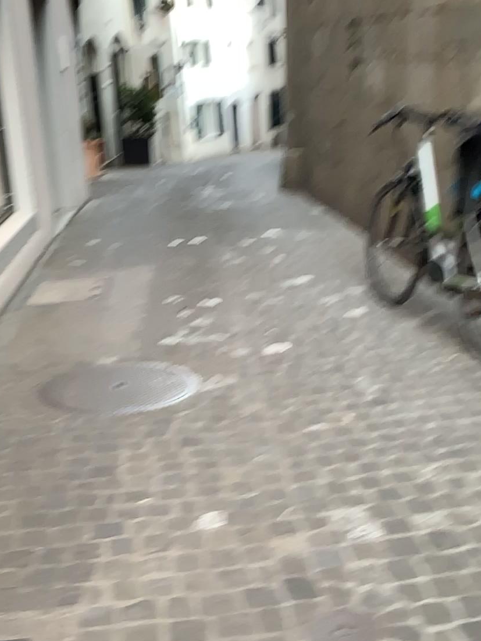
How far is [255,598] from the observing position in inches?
100

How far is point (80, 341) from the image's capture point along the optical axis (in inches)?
190

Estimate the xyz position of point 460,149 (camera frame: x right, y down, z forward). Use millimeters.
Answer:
(960, -748, 4058)

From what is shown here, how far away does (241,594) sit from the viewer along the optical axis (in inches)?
101

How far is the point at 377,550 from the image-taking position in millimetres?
2718

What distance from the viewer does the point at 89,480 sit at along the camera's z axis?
3295mm

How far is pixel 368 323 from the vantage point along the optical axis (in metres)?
4.81

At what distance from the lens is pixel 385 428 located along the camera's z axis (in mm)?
3535

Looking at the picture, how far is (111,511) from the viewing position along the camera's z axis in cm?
307

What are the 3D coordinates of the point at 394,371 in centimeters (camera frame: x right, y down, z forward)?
(68, 23, 410)

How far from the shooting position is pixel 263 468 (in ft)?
10.9

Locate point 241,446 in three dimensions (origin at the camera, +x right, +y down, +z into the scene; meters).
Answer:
(0.01, 0.47, 3.50)
